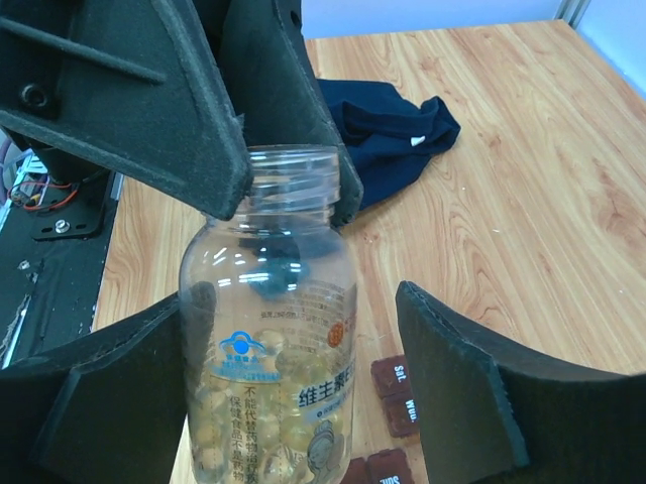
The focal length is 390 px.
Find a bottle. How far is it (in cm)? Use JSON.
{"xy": [267, 281], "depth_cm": 9.3}
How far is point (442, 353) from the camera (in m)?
0.095
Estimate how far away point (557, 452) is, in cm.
5.5
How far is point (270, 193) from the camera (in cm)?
9.2
